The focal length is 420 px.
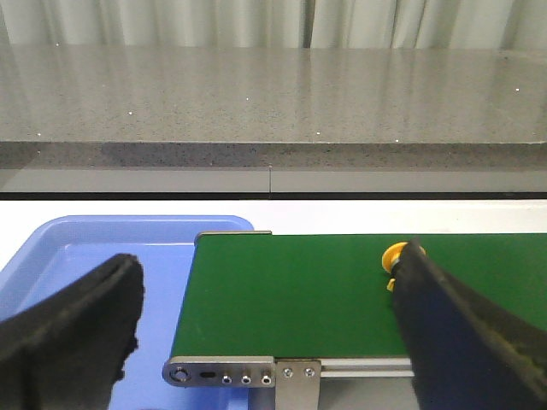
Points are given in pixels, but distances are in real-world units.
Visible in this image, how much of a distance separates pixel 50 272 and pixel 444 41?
108.7 cm

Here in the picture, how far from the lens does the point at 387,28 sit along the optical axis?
1090mm

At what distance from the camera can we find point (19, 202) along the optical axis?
0.617 m

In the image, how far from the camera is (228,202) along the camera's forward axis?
63.1 centimetres

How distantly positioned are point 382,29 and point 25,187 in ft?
2.938

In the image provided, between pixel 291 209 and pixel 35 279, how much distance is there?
13.05 inches

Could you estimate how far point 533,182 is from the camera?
629 millimetres

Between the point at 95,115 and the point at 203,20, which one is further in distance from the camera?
the point at 203,20

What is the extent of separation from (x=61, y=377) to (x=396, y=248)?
0.366 metres

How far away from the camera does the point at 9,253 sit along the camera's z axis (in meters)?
0.514

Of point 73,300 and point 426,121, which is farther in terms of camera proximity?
point 426,121

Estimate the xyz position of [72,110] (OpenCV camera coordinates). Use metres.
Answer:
(-0.328, -0.123, 0.687)

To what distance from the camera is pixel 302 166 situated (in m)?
0.609

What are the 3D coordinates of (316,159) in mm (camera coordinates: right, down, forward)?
(61, -38, 602)

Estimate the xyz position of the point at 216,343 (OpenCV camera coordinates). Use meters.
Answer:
(-0.044, 0.120, 0.319)

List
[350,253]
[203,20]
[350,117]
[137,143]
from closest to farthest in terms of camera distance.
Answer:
[350,253] < [137,143] < [350,117] < [203,20]

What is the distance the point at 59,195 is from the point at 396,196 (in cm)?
50.5

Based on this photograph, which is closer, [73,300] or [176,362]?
[73,300]

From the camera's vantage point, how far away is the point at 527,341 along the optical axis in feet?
0.239

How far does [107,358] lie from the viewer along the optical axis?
0.311 feet

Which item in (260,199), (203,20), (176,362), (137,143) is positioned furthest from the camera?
(203,20)

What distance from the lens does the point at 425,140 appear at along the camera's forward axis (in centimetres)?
59.9

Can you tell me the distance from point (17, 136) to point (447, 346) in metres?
0.650
